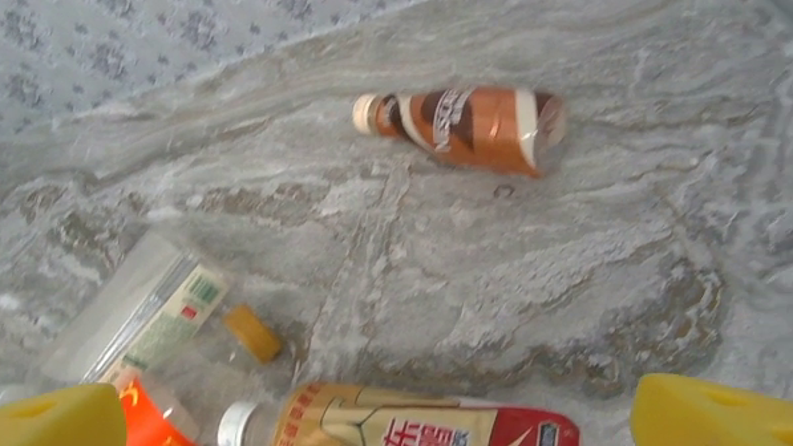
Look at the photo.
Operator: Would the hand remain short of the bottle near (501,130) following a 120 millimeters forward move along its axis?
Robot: yes
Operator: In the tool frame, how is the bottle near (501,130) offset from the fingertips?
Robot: 81 millimeters right, 24 millimeters down, 247 millimeters forward
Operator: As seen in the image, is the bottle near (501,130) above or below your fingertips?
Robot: above
